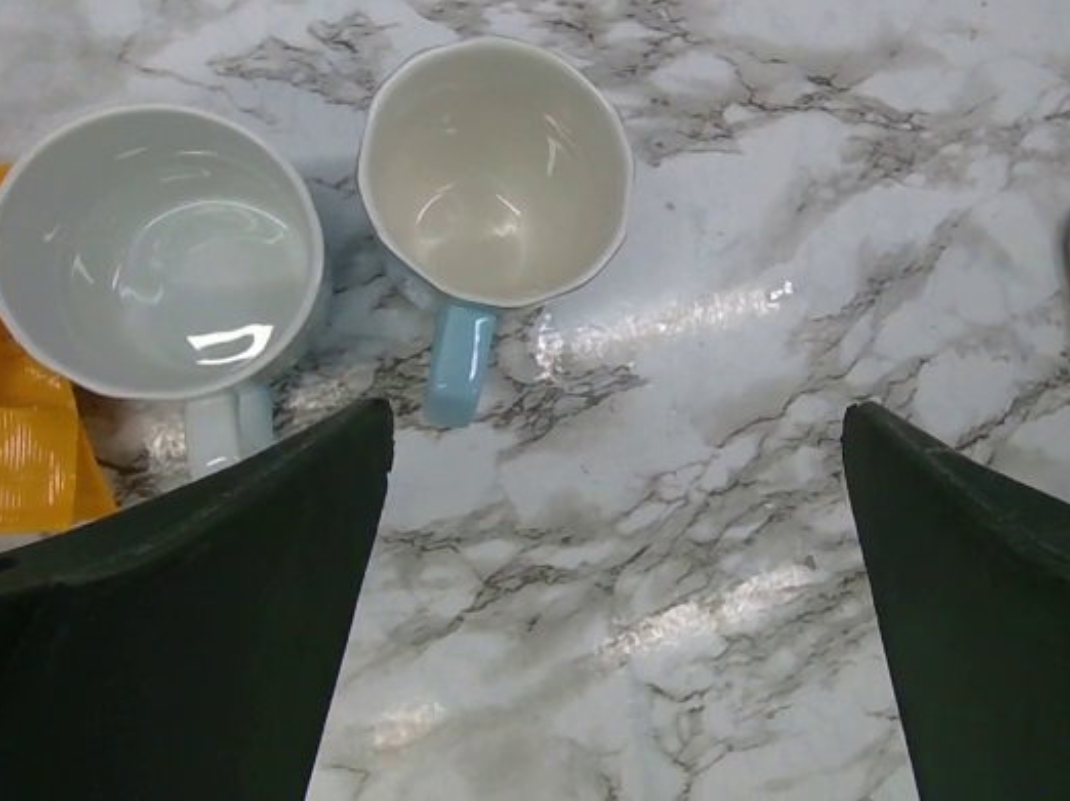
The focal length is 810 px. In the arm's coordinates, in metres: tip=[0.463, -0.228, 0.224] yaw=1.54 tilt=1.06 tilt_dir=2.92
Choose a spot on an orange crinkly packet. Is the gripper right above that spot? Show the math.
Orange crinkly packet: at (29, 433)
Going straight down, the gripper lands at: (484, 435)
Gap right in the picture: about -0.149 m
Gap up in the picture: about -0.001 m
Picture right, in the arm's axes = (cos(yaw), sin(yaw)) = (cos(1.54), sin(1.54)) = (0.031, 1.000)
Picture up, in the arm's axes = (-sin(yaw), cos(yaw)) = (-1.000, 0.031)
Move = gap right * picture right + gap up * picture up = -0.149 * (0.031, 1.000) + (-0.001) * (-1.000, 0.031) = (-0.004, -0.149) m
Target = tip + move = (0.463, -0.228) + (-0.004, -0.149) = (0.459, -0.377) m
Distance to move = sqrt((-0.004)^2 + (-0.149)^2) = 0.149 m
Lined up (within 0.02 m)? 0.149 >= 0.02, so no
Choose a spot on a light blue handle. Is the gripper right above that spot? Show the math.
Light blue handle: at (460, 365)
Going straight down, the gripper lands at: (484, 435)
Gap right in the picture: about -0.020 m
Gap up in the picture: about 0.019 m
Picture right, in the arm's axes = (cos(yaw), sin(yaw)) = (cos(1.54), sin(1.54)) = (0.031, 1.000)
Picture up, in the arm's axes = (-sin(yaw), cos(yaw)) = (-1.000, 0.031)
Move = gap right * picture right + gap up * picture up = -0.020 * (0.031, 1.000) + 0.019 * (-1.000, 0.031) = (-0.020, -0.019) m
Target = tip + move = (0.463, -0.228) + (-0.020, -0.019) = (0.443, -0.247) m
Distance to move = sqrt((-0.020)^2 + (-0.019)^2) = 0.028 m
Lined up (within 0.02 m)? 0.028 >= 0.02, so no
